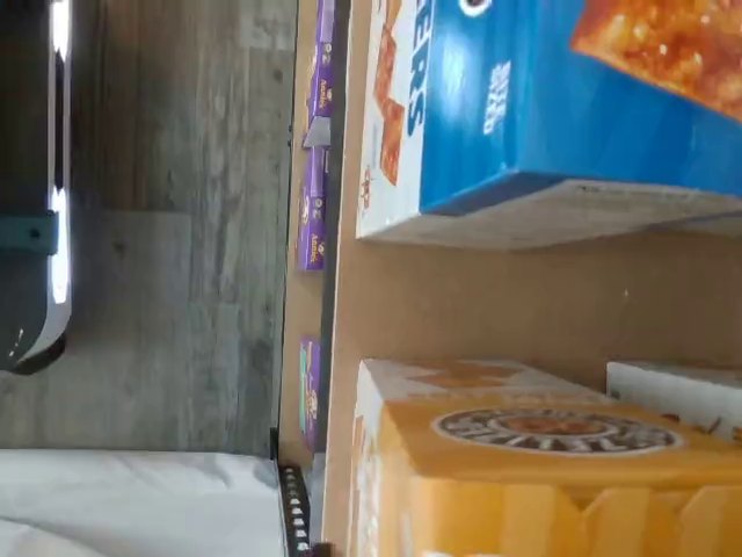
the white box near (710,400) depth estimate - 27.1 cm
